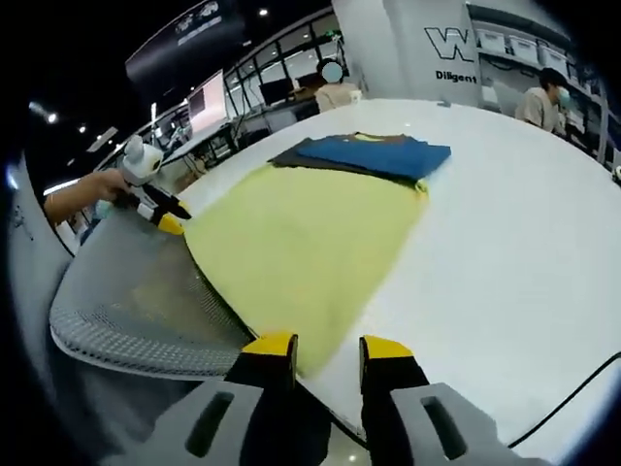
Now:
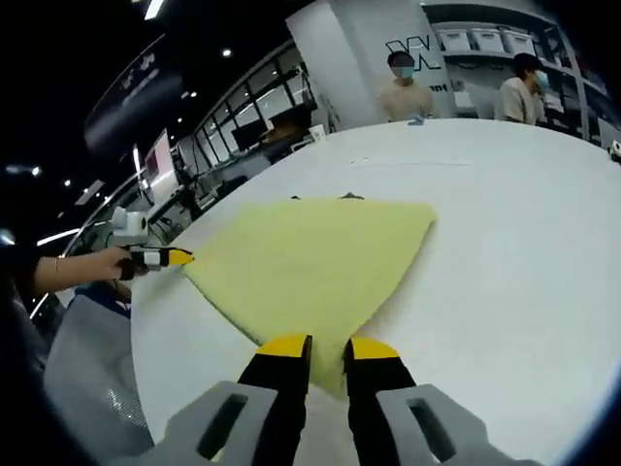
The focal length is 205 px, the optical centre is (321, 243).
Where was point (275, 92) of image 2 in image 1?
[303, 54]
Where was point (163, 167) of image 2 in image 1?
[211, 103]
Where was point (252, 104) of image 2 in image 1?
[279, 63]
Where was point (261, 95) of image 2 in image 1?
[288, 55]
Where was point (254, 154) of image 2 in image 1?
[281, 109]
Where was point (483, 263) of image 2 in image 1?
[482, 180]
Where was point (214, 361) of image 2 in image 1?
[314, 213]
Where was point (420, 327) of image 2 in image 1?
[450, 195]
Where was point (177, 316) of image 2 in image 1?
[256, 200]
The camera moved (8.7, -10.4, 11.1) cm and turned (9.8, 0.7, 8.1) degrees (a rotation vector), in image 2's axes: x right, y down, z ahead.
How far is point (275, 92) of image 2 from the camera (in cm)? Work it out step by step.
Match in image 1: (303, 54)
Lens distortion: too large to triangulate
Depth by eye ≈ 322.1 cm
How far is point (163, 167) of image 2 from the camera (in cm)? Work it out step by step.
Match in image 1: (211, 103)
Lens distortion: too large to triangulate
Depth by eye ≈ 59.0 cm
